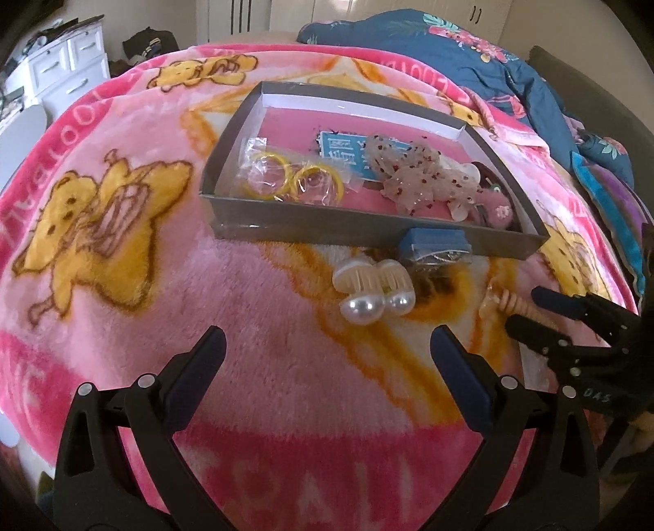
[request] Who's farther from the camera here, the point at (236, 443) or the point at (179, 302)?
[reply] point at (179, 302)
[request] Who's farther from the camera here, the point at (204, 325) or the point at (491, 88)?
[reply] point at (491, 88)
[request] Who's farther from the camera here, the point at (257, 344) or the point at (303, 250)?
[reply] point at (303, 250)
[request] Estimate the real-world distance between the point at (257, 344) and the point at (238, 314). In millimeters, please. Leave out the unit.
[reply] 21
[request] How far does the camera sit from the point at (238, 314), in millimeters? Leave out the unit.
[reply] 135
